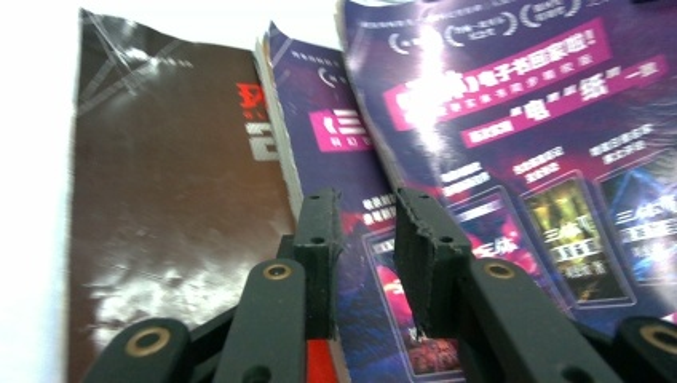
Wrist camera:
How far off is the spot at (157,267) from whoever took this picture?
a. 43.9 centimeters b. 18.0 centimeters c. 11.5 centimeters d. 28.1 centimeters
c. 11.5 centimeters
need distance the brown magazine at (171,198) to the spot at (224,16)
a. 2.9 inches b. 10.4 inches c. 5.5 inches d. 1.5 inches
c. 5.5 inches
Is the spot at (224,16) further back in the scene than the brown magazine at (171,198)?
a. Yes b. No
a. Yes
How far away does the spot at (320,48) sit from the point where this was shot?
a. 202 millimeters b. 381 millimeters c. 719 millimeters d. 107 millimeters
a. 202 millimeters
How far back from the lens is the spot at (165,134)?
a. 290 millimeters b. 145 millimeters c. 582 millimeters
b. 145 millimeters
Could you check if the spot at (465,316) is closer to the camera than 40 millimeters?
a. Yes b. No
b. No
